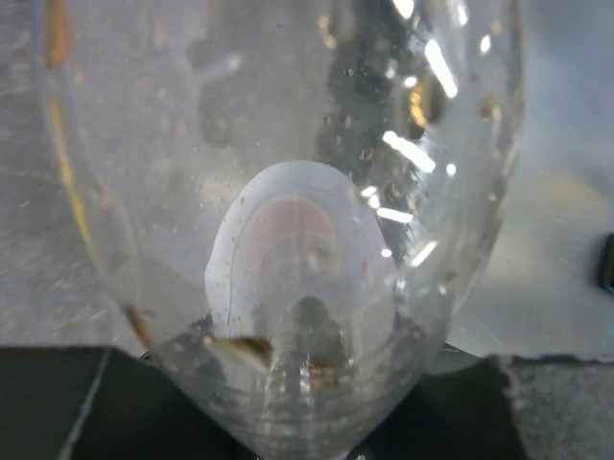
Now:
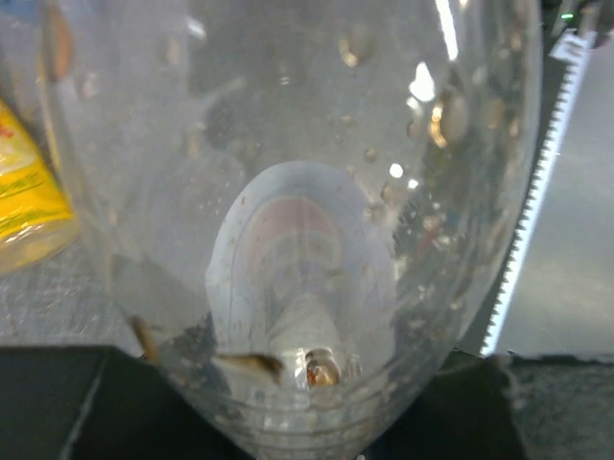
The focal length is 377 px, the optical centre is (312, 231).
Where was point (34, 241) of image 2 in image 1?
out of view
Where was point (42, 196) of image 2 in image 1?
out of view
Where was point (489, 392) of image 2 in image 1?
on the gripper
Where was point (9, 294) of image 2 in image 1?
out of view
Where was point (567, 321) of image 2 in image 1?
[465, 284]
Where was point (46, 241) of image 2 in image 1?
out of view
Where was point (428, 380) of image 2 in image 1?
on the gripper
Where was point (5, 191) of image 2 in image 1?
out of view
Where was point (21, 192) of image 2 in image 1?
out of view
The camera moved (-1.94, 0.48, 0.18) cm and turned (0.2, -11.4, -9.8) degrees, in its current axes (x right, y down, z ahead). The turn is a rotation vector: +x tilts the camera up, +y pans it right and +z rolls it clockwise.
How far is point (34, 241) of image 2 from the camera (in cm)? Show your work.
Match in image 1: out of view, so can't triangulate
Estimated depth ≈ 25.8 cm
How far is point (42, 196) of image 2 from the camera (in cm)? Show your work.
Match in image 1: out of view, so can't triangulate
Estimated depth ≈ 25.4 cm
